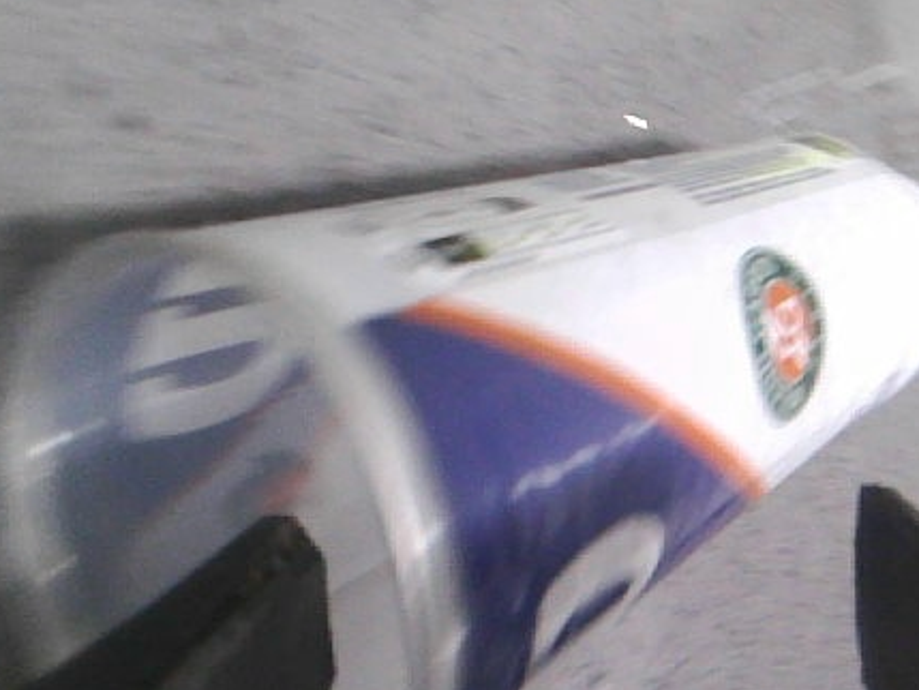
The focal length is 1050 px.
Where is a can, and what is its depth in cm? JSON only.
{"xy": [510, 391], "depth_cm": 11.7}
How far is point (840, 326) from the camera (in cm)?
19.2
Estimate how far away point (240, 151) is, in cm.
18.4
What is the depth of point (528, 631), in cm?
11.7
